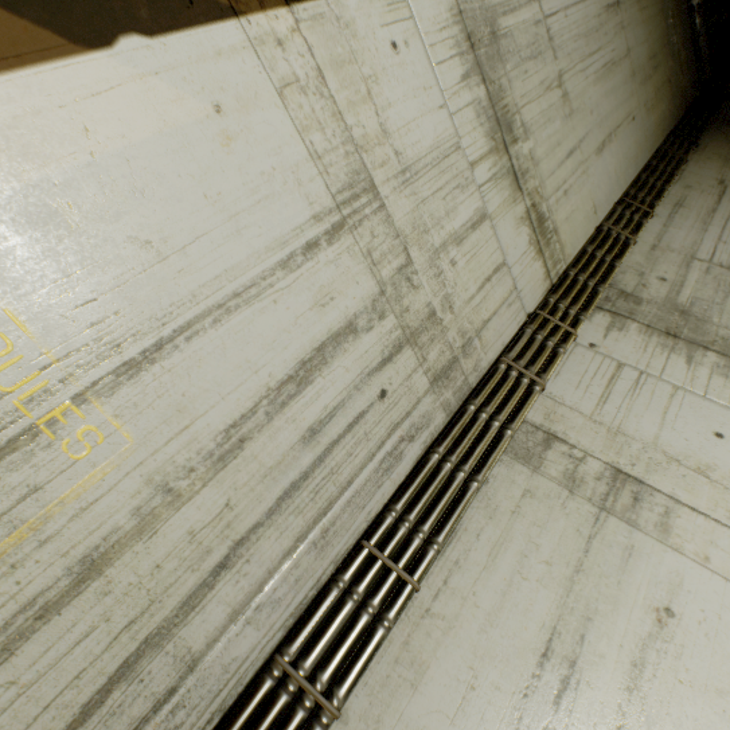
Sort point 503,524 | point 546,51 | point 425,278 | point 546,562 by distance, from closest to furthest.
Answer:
point 546,562, point 503,524, point 425,278, point 546,51

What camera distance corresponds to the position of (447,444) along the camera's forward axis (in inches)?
90.5

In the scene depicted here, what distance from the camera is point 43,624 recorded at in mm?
1278

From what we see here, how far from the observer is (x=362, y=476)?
2.06 metres

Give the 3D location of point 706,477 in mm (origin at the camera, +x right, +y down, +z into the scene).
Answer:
(1839, 610, 2221)

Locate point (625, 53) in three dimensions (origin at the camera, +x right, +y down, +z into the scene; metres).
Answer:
(2.62, -3.11, 4.36)

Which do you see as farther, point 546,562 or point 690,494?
point 690,494

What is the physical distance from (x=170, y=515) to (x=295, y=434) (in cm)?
55

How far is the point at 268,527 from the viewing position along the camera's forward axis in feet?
5.71

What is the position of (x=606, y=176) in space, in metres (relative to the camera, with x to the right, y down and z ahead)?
(2.26, -1.74, 4.01)

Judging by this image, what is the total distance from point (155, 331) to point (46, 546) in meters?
0.73

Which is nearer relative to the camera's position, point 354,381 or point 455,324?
point 354,381

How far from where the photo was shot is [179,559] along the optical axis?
1522 millimetres

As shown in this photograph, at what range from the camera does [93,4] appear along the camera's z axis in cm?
144

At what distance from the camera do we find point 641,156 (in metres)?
4.62

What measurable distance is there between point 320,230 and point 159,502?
127cm

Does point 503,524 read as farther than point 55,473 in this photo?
Yes

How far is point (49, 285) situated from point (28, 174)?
32 cm

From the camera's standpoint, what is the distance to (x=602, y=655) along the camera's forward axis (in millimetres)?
1700

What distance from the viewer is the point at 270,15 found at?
1.84 metres

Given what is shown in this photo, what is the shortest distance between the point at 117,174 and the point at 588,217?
3629 mm

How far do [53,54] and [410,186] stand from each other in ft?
4.99

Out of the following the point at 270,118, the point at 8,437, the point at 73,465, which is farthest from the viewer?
the point at 270,118
